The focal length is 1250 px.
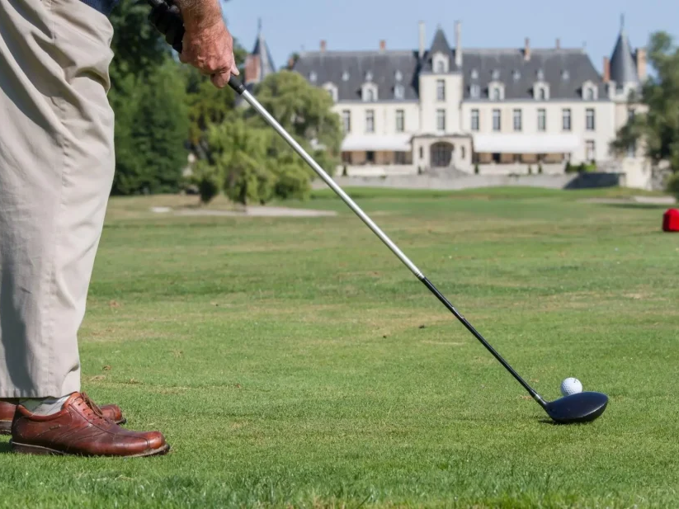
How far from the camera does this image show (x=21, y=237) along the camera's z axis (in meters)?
4.46

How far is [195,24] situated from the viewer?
4896mm

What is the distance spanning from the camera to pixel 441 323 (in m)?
10.7

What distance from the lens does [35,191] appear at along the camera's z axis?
176 inches

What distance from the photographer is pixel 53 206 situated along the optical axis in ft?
14.7

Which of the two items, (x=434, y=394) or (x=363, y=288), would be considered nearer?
(x=434, y=394)

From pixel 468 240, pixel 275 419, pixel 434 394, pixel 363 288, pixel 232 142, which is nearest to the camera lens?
pixel 275 419

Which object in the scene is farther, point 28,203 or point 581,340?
point 581,340

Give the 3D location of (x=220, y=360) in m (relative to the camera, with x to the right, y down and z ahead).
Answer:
(-0.77, 0.69, 8.14)

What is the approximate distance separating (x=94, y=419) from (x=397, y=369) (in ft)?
10.8

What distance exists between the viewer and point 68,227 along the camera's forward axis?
14.8 ft

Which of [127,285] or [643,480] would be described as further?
[127,285]

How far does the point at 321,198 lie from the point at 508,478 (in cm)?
7562

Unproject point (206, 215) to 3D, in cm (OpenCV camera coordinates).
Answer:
(-505, -147, 4748)

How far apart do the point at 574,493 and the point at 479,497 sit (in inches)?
11.7

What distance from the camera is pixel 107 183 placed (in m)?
4.71

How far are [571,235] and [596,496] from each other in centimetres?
2432

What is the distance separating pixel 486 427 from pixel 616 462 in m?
0.86

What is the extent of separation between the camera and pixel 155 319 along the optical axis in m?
11.2

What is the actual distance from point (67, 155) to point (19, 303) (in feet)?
1.85

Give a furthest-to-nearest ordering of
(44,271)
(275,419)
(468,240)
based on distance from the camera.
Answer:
1. (468,240)
2. (275,419)
3. (44,271)

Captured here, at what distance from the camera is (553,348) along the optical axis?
8.79m

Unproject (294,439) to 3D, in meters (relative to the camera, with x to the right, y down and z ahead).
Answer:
(-0.17, 0.72, 4.88)
